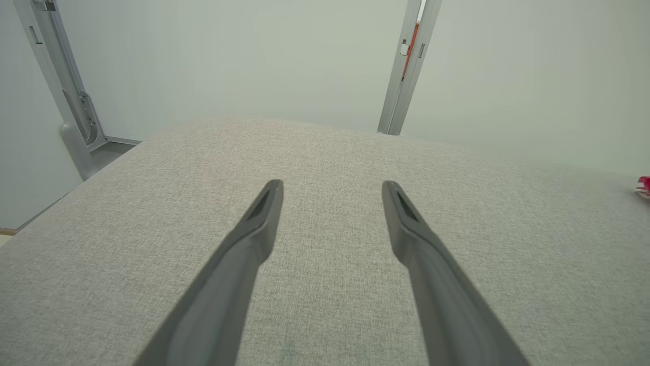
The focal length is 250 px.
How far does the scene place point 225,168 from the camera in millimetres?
302

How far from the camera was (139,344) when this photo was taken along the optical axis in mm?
151

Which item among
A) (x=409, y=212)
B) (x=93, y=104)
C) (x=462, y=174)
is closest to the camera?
(x=409, y=212)

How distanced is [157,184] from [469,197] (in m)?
0.366

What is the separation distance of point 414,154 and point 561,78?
0.599 m

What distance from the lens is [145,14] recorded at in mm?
635

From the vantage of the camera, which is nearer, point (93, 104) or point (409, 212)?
point (409, 212)

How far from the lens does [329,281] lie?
0.196m

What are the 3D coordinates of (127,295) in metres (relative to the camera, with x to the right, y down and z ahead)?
(-0.143, 0.087, 0.173)

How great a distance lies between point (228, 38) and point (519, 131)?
88.0cm

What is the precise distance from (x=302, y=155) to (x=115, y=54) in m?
0.763

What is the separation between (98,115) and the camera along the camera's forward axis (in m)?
0.816

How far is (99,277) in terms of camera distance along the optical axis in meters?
0.181

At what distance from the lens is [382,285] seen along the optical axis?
7.78 inches

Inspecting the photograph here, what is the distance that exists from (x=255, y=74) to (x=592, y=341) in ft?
2.583

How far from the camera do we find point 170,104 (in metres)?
0.775

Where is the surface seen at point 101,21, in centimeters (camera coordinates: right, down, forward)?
(-62.3, -42.9, 64.9)

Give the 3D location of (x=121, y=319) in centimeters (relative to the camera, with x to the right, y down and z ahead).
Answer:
(-13.8, 9.8, 16.0)

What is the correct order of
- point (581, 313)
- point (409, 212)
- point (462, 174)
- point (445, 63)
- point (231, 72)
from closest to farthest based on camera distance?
point (409, 212) → point (581, 313) → point (462, 174) → point (445, 63) → point (231, 72)

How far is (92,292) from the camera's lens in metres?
0.172

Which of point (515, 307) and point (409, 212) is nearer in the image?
point (409, 212)

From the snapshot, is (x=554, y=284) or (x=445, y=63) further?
(x=445, y=63)

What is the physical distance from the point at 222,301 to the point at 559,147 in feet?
3.346
